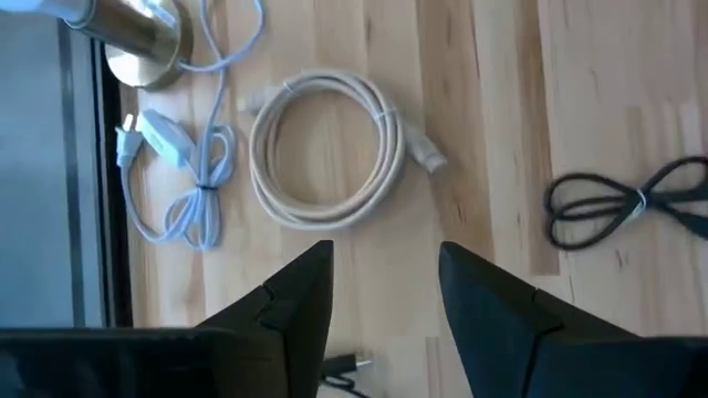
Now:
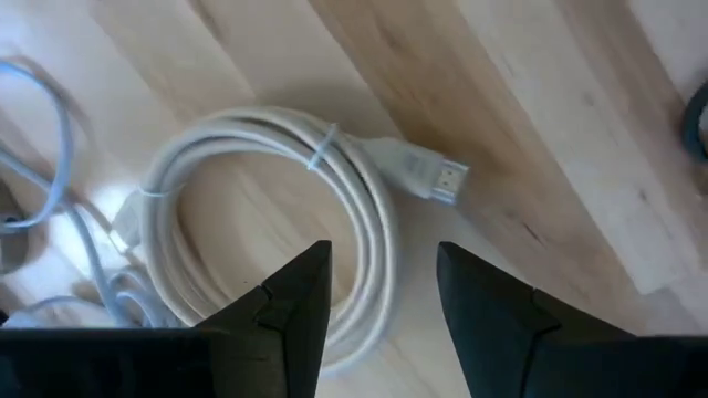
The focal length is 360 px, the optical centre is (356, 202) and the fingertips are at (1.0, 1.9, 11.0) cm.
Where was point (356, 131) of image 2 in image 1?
[405, 116]
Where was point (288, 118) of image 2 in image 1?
[378, 90]
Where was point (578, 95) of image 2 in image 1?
[511, 150]
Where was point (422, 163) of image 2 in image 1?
[427, 146]
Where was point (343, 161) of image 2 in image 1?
[392, 124]
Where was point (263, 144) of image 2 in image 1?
[360, 95]
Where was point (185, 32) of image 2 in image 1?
[352, 26]
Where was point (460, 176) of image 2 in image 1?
[441, 161]
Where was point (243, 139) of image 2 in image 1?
[350, 87]
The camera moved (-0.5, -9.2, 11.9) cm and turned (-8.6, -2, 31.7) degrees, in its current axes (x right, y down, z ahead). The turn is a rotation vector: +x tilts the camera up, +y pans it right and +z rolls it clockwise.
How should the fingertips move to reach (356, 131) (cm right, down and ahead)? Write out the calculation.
Match in image 1: (405, 116)
Lens distortion: small
Without the rotation = (405, 116) rotated by (8.6, 2, -31.7) degrees = (349, 41)
Disparity in y = 41 − 131 = -90 px
Pixels from centre = 41 − 202 = -161 px
Depth = (focal length × move down − pixels from centre × move ahead) ÷ disparity = (360 × (-9.2) − (-161) × 11.9) ÷ (-90) = (-3312 − (-1915.9)) ÷ (-90) = -1396.1 ÷ (-90) = 15.5 cm
Right of the camera = (x − centre x) × depth ÷ focal length = (356 − 356) × 15.5 ÷ 360 = 0.0 cm
Down from the camera = (y − centre y) × depth ÷ focal length = (131 − 202) × 15.5 ÷ 360 = -3.1 cm
From the fingertips = (right, down, depth) − fingertips = (0.0, -3.1, 15.5) − (1.0, 1.9, 11.0) = (-1.0, -5.0, 4.5) cm
Would the fingertips close on that exact spot? no
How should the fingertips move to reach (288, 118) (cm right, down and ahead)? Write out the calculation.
Match in image 1: (378, 90)
Lens distortion: small
Without the rotation = (378, 90) rotated by (8.6, 2, -31.7) degrees = (311, 32)
Disparity in y = 32 − 118 = -86 px
Pixels from centre = 32 − 202 = -170 px
Depth = (focal length × move down − pixels from centre × move ahead) ÷ disparity = (360 × (-9.2) − (-170) × 11.9) ÷ (-86) = (-3312 − (-2023)) ÷ (-86) = -1289 ÷ (-86) = 15.0 cm
Right of the camera = (x − centre x) × depth ÷ focal length = (288 − 356) × 15.0 ÷ 360 = -2.8 cm
Down from the camera = (y − centre y) × depth ÷ focal length = (118 − 202) × 15.0 ÷ 360 = -3.5 cm
From the fingertips = (right, down, depth) − fingertips = (-2.8, -3.5, 15.0) − (1.0, 1.9, 11.0) = (-3.8, -5.4, 4.0) cm
Would the fingertips close on that exact spot? no
